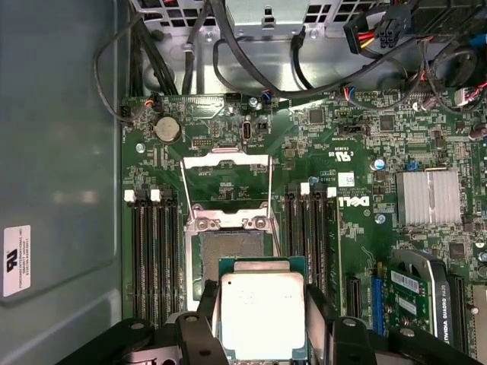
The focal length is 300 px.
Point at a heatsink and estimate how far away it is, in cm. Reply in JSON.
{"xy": [428, 194], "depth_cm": 23.7}
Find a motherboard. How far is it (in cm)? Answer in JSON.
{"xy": [373, 194], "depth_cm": 24.9}
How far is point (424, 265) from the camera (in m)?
0.182
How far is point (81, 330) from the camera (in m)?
0.193
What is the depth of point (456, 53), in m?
0.236
